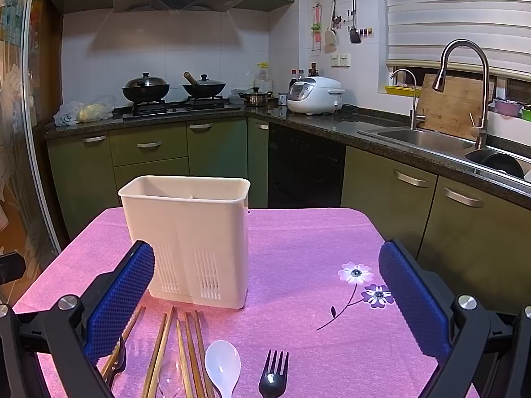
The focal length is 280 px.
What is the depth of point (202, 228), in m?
0.277
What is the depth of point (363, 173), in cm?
96.4
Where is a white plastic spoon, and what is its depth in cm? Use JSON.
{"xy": [221, 354], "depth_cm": 24.0}
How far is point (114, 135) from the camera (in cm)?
141.7
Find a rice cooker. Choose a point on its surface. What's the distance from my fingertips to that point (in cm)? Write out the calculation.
Where the fingertips would meet: at (265, 244), depth ≈ 12.9 cm
Rice cooker: at (311, 95), depth ≈ 144.9 cm
Ahead = object depth − fingertip depth = 144.9 − 12.9 = 132.0 cm
Right of the fingertips ≈ 26.1 cm
Down from the fingertips ≈ -43.0 cm
Total distance = √(ahead² + right² + down²) = √(132.0² + 26.1² + (-43.0)²) = 141.3 cm
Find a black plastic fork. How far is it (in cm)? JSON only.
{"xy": [274, 378], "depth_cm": 21.9}
